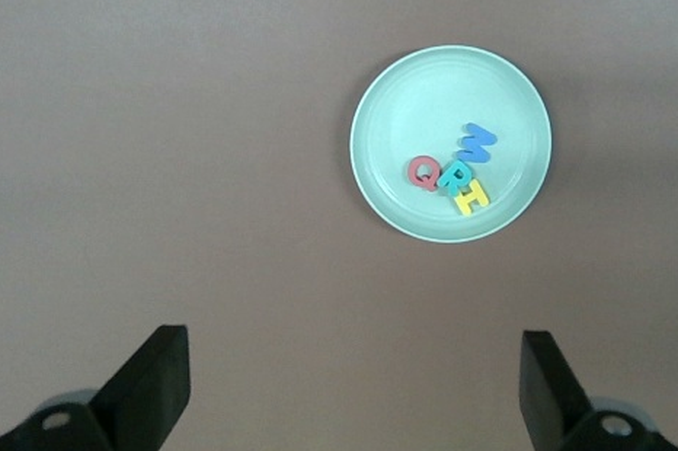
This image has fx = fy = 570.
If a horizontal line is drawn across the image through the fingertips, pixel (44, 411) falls below it.
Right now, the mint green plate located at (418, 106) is 42.3 cm from the gripper tips.
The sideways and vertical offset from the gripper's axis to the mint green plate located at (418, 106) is 3.7 cm to the right and 6.5 cm up.
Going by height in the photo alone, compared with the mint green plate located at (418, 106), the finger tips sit lower.
